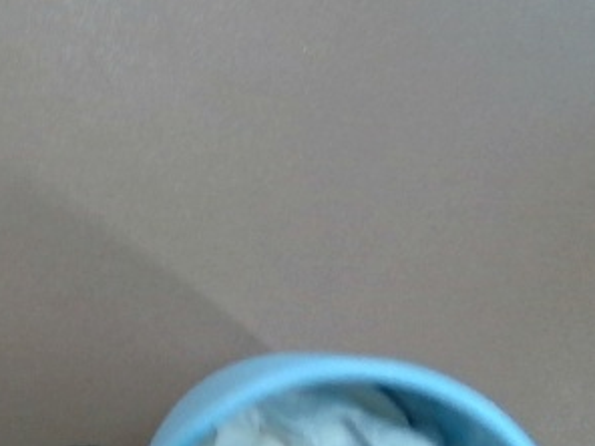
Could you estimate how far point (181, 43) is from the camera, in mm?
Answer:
221
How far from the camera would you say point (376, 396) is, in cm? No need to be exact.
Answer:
18
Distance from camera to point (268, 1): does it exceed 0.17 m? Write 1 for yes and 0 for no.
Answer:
1
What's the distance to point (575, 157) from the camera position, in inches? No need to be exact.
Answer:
10
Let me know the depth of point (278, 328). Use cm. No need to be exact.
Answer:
23
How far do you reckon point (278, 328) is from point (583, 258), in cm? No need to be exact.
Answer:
10
